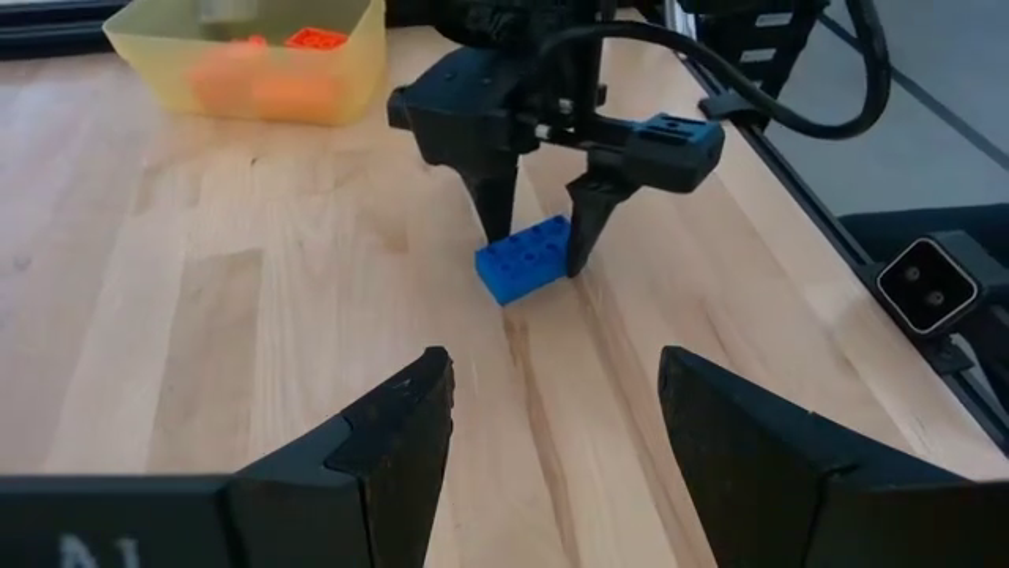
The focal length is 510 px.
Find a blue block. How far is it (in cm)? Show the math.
Position in the image: (521, 262)
Edges: (517, 234), (540, 286)
Apparent size = √((540 - 517)² + (286 - 234)²) = 57 px
Real size ≈ 3.4 cm
Distance = focal length × real size / apparent size = 510 × 3.4 / 57 = 30.4 cm
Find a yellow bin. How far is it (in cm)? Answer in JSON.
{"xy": [286, 65], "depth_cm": 36.7}
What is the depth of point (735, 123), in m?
0.424
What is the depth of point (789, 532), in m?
0.064
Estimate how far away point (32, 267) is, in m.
0.315
